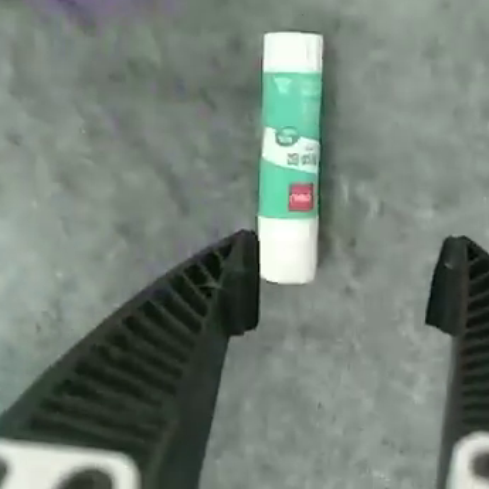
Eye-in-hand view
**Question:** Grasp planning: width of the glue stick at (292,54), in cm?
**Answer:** about 1.9 centimetres

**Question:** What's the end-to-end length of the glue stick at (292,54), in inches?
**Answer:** about 3.2 inches

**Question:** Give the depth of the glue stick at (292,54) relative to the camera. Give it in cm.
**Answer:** about 20.4 centimetres

